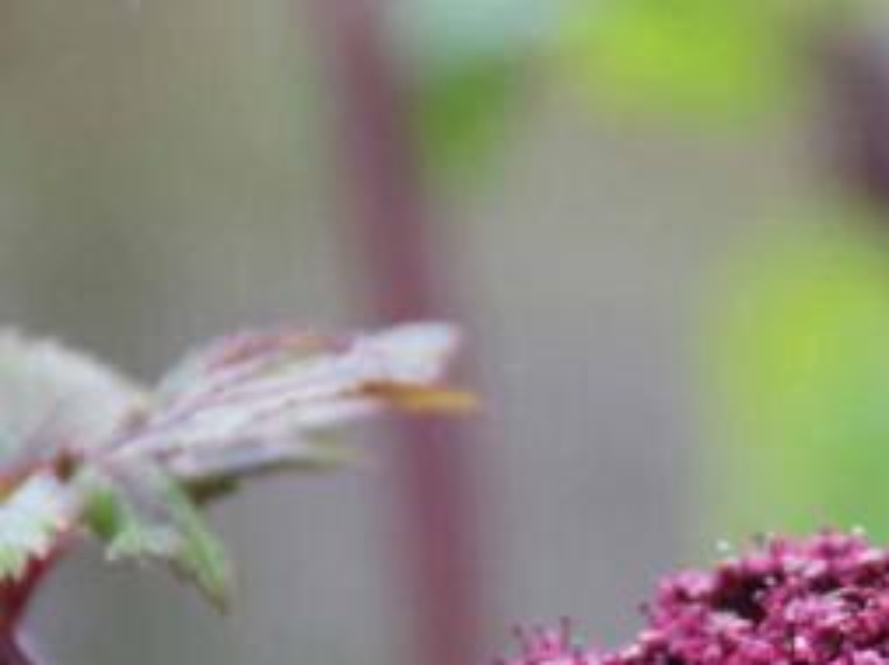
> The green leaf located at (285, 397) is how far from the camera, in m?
0.370 metres from the camera.
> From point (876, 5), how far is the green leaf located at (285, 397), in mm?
Looks like 407 millimetres.
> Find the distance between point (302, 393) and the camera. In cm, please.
37.0 centimetres.
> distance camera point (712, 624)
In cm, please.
Roughly 35.8 centimetres.
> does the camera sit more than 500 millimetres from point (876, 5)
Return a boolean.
true
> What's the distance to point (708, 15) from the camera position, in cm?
Its depth is about 77.5 centimetres.
